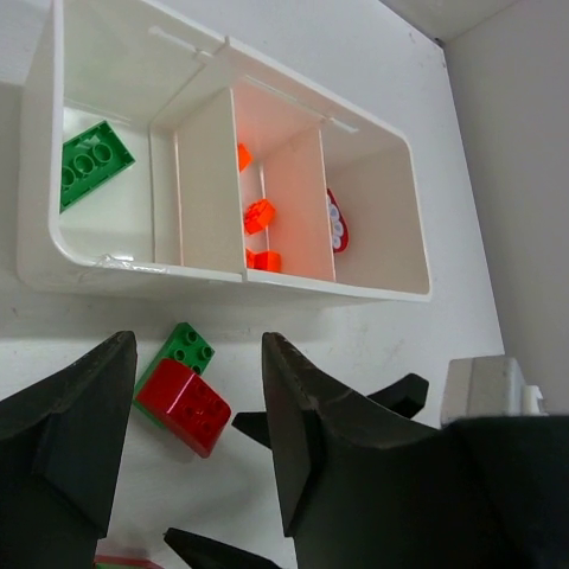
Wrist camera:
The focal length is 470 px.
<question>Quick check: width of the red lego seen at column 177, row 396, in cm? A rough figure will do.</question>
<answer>Side to side, the width of the red lego seen at column 177, row 396 is about 3 centimeters.</answer>
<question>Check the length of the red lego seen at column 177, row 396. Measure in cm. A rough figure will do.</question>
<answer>End to end, the red lego seen at column 177, row 396 spans about 6 centimeters.</answer>
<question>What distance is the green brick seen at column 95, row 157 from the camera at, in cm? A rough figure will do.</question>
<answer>Looking through the camera, the green brick seen at column 95, row 157 is about 28 centimeters away.</answer>
